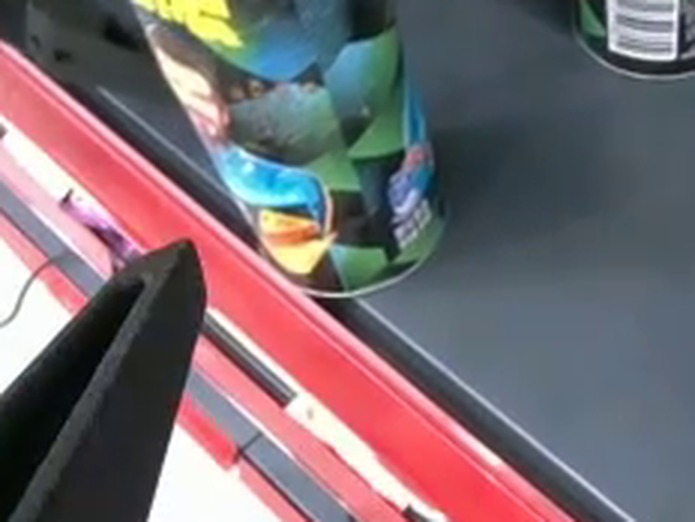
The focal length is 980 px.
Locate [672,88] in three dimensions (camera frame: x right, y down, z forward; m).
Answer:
(0.113, -0.060, 0.334)

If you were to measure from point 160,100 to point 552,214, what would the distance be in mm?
162

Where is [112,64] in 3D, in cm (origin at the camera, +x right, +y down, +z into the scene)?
(-8.6, -7.2, 38.6)

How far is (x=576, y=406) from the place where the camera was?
0.901 feet

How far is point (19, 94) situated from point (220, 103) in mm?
219

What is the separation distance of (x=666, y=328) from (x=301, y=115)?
125 mm

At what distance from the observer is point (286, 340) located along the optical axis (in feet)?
1.12

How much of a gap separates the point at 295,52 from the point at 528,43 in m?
0.16

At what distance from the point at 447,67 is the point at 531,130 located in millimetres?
45

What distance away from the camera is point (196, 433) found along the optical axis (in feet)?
4.21

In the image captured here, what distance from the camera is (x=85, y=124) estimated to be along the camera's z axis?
1.315 feet

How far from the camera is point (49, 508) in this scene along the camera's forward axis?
8.9 cm

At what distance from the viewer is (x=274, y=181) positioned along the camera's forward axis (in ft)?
0.88

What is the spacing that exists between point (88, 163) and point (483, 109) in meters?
0.16

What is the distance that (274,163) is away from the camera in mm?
260

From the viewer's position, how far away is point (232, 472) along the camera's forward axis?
1253mm

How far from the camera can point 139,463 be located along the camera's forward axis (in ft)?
0.36

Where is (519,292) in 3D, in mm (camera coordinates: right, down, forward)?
(53, 10, 300)
